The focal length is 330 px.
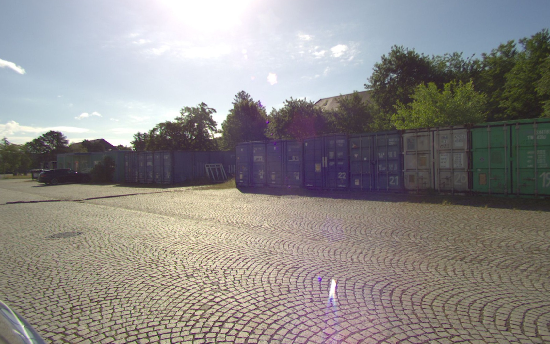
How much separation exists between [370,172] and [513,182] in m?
5.05

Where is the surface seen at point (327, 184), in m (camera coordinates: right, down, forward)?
(2.49, 0.58, 15.54)

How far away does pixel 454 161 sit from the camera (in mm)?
11956

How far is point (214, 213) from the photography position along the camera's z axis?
32.6ft

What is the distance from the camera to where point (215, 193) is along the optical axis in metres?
16.7

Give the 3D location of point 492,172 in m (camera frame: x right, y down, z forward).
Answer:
(7.53, 0.00, 11.19)

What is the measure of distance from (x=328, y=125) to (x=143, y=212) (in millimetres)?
31589

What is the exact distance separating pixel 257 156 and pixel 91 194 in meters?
10.1

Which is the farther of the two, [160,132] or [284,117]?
[160,132]

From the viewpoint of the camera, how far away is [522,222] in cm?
702

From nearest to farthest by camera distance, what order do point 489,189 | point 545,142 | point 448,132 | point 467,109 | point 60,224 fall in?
point 60,224, point 545,142, point 489,189, point 448,132, point 467,109

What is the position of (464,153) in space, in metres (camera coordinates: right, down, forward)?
(6.89, -0.67, 11.72)

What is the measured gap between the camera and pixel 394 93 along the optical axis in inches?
1275

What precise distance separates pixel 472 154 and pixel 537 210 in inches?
139

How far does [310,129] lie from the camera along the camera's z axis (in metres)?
38.8

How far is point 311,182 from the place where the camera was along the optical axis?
16158 millimetres

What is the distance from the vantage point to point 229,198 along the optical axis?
1399 cm

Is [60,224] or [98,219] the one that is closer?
[60,224]

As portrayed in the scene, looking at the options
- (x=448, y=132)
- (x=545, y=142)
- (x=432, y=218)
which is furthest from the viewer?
(x=448, y=132)

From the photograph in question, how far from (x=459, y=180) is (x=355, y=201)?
13.2 feet

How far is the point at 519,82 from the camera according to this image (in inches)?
1353

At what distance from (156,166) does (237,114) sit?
3095 centimetres

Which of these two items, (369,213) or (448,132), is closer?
(369,213)
